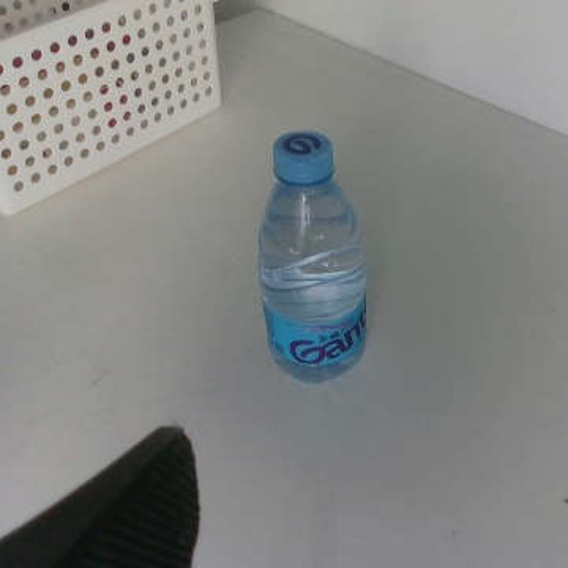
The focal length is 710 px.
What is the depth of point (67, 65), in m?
0.55
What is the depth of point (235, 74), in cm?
78.6
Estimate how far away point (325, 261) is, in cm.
39.7
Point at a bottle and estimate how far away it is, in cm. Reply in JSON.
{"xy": [313, 270], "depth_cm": 39.9}
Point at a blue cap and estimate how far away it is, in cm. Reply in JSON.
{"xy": [303, 149], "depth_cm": 36.8}
